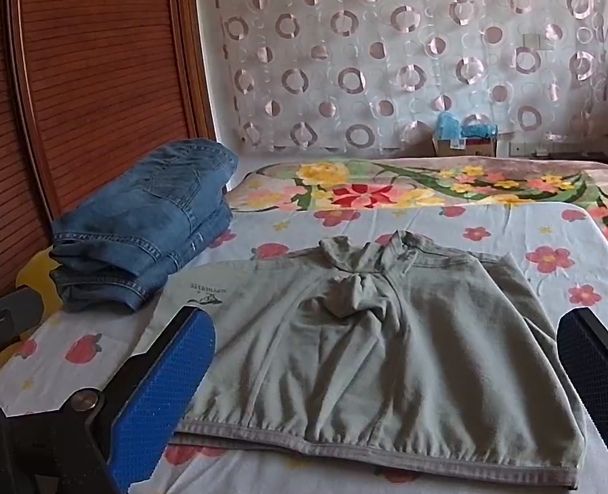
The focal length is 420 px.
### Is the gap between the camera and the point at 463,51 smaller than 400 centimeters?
Yes.

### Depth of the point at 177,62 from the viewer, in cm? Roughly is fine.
Somewhere near 136 centimeters.

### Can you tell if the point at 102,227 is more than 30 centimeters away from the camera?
Yes.

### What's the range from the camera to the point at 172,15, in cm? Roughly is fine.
It's about 130 centimeters away.

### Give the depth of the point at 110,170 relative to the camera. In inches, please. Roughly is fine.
Somewhere near 45 inches.

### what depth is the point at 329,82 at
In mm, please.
About 2092 millimeters.

